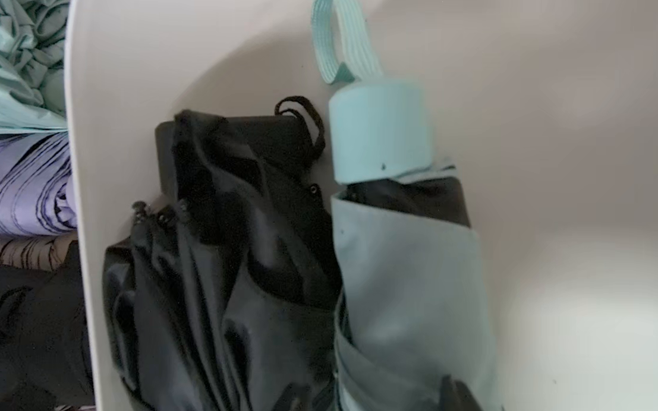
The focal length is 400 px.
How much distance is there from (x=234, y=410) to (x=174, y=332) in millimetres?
24

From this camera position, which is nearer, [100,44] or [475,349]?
[475,349]

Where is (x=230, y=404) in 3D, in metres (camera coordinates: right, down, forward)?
(-0.023, 0.045, 0.105)

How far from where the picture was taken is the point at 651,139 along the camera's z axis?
105mm

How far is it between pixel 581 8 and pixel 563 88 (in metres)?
0.022

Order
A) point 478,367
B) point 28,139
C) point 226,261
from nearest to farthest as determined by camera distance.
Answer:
point 478,367, point 226,261, point 28,139

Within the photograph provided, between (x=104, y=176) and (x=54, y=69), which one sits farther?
(x=54, y=69)

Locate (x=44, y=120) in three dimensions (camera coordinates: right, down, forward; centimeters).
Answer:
(-12.4, -3.6, 18.9)

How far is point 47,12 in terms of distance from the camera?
0.593ft

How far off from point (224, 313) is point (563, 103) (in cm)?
11.1

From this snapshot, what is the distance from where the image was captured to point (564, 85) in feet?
0.370

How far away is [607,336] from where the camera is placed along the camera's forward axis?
0.120 metres

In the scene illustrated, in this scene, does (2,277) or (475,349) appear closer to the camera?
(475,349)

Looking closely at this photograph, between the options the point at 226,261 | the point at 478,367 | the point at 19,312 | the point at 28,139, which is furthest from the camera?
the point at 28,139

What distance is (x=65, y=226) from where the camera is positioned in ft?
0.720

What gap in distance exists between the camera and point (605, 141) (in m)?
0.111

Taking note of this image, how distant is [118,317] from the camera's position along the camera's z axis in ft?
0.394

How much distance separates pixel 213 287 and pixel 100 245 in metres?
0.043

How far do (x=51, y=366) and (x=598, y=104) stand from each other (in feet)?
0.800

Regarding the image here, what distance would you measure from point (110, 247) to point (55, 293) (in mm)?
114

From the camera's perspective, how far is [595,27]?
0.344 ft

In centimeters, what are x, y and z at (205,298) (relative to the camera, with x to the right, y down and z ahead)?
(-3.0, 2.1, 10.5)

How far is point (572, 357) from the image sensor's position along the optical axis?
12.7 cm
